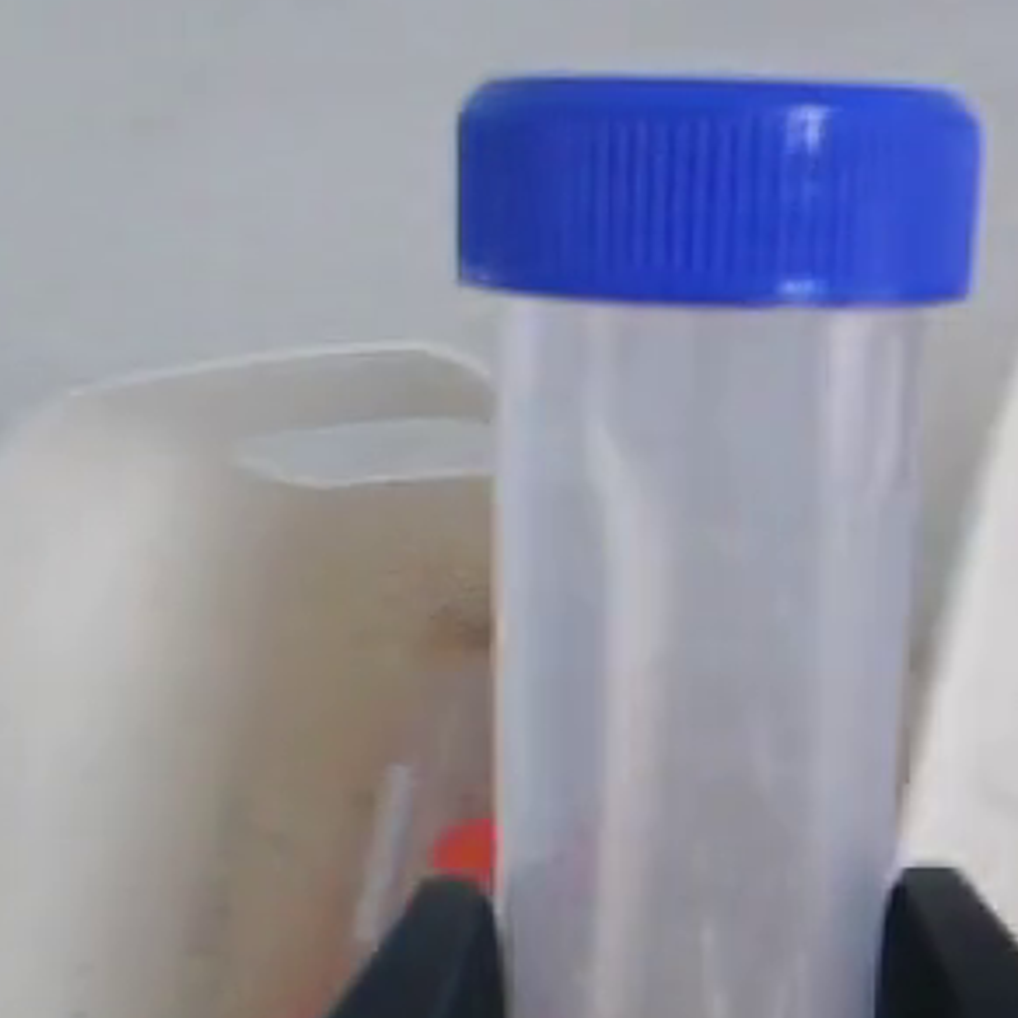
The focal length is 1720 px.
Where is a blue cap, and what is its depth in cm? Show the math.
Location: (690, 194)
Edge pixels: (715, 301), (720, 81)
Size in the image = √((720 − 715)² + (301 − 81)²) = 220 px
Actual size ≈ 1.3 cm
Depth = focal length × actual size ÷ size in the image = 1720 × 1.3 ÷ 220 = 10.2 cm
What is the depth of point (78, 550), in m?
0.364
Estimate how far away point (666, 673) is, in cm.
11.4
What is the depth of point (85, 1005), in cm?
36.9
